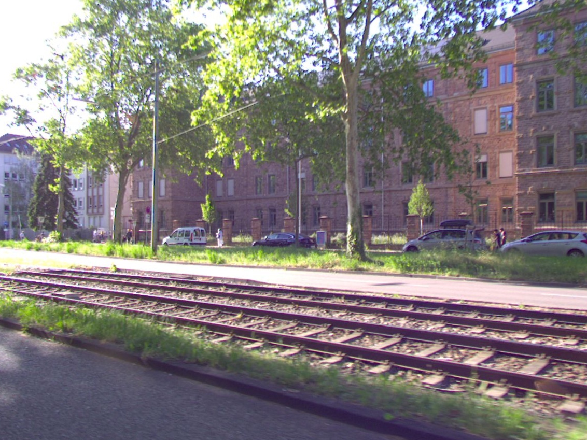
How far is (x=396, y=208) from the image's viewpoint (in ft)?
163

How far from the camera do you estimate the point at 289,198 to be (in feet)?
190

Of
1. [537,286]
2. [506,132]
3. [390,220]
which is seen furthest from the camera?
[390,220]

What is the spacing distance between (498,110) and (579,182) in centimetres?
1137

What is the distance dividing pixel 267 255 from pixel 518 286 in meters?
14.2

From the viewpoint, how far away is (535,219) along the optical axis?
32406 mm

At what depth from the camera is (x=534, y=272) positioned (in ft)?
56.8

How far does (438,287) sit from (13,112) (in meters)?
45.4

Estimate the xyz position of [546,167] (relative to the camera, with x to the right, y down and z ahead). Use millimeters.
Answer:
(17475, -3565, 36421)

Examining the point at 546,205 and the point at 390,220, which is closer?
the point at 546,205

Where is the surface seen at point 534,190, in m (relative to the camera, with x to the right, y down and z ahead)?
(16.81, -1.96, 36.71)

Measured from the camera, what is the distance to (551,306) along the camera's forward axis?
10402mm

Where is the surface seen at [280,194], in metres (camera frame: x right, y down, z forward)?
(-1.53, -2.88, 58.98)

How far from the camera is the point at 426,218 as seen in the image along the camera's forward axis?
4183cm

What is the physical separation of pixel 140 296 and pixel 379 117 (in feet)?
55.1

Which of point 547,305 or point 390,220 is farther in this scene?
point 390,220

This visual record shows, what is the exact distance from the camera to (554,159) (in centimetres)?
3610

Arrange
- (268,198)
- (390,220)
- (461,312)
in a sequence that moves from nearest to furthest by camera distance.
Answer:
(461,312) < (390,220) < (268,198)

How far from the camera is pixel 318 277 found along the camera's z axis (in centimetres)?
1887

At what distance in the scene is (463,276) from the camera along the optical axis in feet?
58.8

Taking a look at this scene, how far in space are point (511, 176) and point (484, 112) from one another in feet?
19.4

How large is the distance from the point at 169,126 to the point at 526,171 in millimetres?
25671
